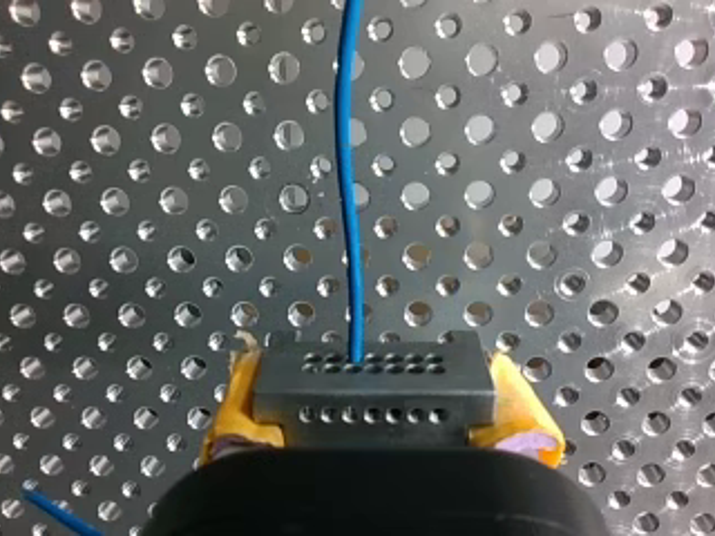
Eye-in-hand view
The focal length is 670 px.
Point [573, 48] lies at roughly 20.1 cm from the camera.
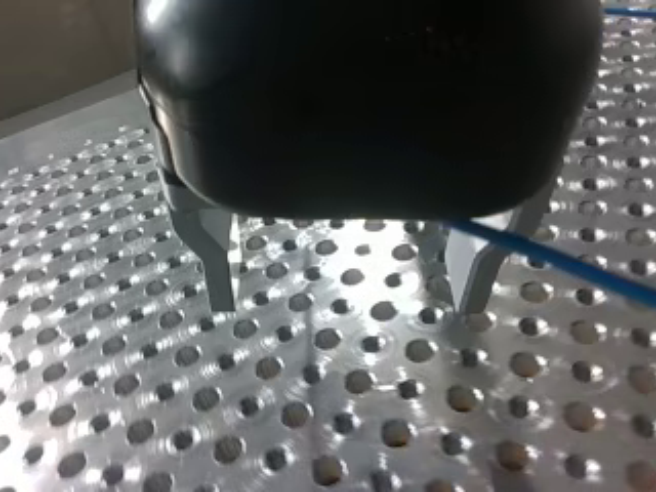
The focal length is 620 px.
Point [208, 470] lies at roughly 15.9 cm from the camera.
